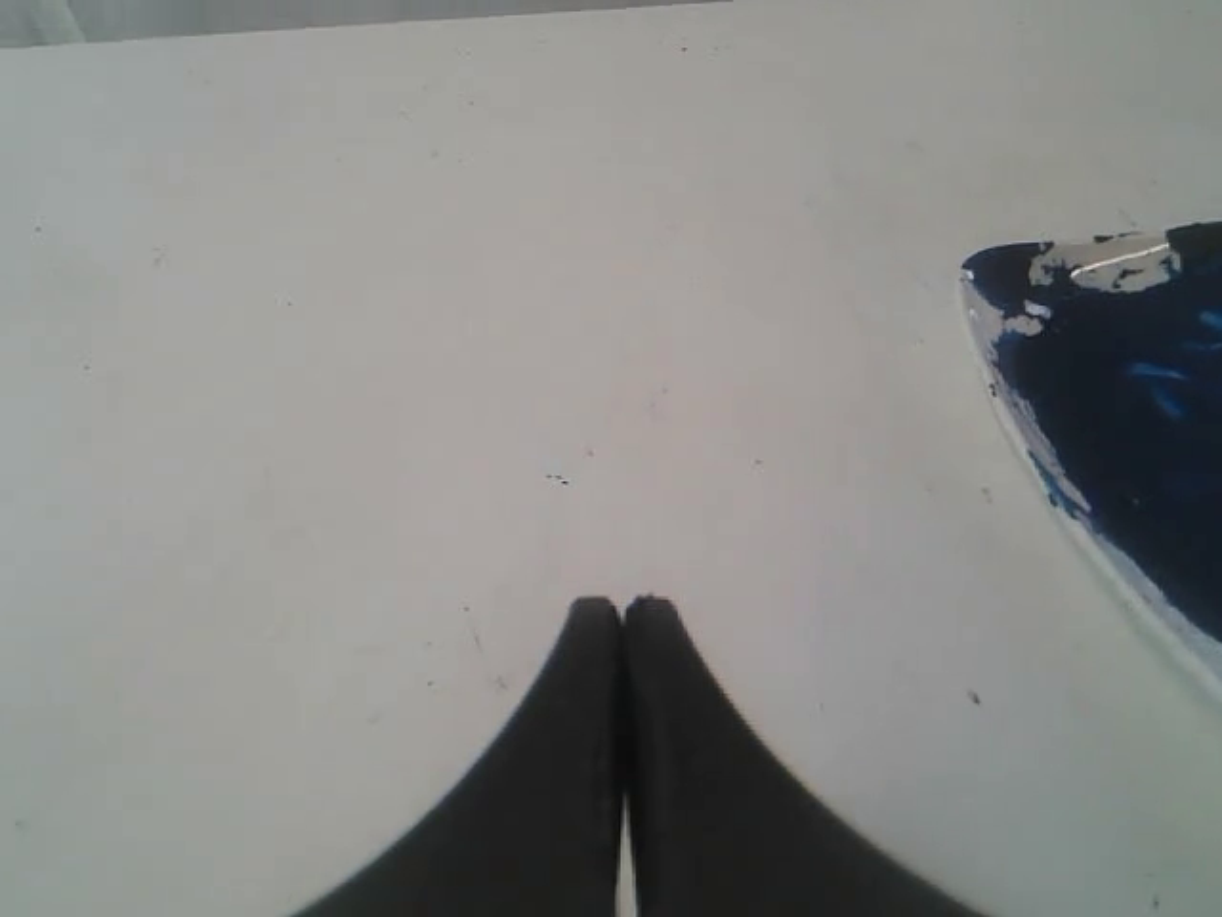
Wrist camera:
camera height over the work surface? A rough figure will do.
235 millimeters
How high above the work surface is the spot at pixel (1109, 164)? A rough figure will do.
0 millimeters
